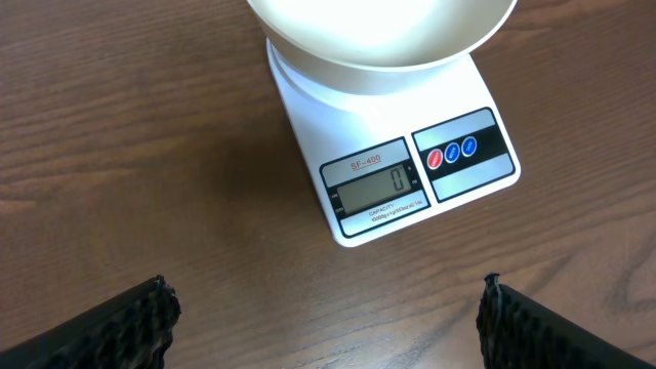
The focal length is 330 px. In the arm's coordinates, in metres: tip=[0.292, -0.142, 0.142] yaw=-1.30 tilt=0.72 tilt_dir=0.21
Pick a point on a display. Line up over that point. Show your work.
Display: pixel (381, 186)
Going straight down, the gripper lands at: (317, 285)
Offset right in the image ~ 0.045 m
Offset up in the image ~ 0.069 m
Image right, in the arm's axes = (cos(yaw), sin(yaw)) = (cos(-1.30), sin(-1.30)) = (0.267, -0.964)
Image up, in the arm's axes = (-sin(yaw), cos(yaw)) = (0.964, 0.267)
Move = offset right * image right + offset up * image up = 0.045 * (0.267, -0.964) + 0.069 * (0.964, 0.267) = (0.079, -0.025) m
New position = tip + move = (0.292, -0.142) + (0.079, -0.025) = (0.371, -0.167) m
Distance to move = sqrt(0.079**2 + (-0.025)**2) = 0.083 m
Lined up to begin with (within 0.02 m)? 0.083 >= 0.02, so no
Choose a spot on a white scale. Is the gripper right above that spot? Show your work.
White scale: pixel (408, 152)
Going straight down, the gripper lands at: (317, 285)
Offset right in the image ~ 0.065 m
Offset up in the image ~ 0.095 m
Image right, in the arm's axes = (cos(yaw), sin(yaw)) = (cos(-1.30), sin(-1.30)) = (0.267, -0.964)
Image up, in the arm's axes = (-sin(yaw), cos(yaw)) = (0.964, 0.267)
Move = offset right * image right + offset up * image up = 0.065 * (0.267, -0.964) + 0.095 * (0.964, 0.267) = (0.109, -0.037) m
New position = tip + move = (0.292, -0.142) + (0.109, -0.037) = (0.401, -0.179) m
Distance to move = sqrt(0.109**2 + (-0.037)**2) = 0.115 m
Lined up (within 0.02 m)? 0.115 >= 0.02, so no
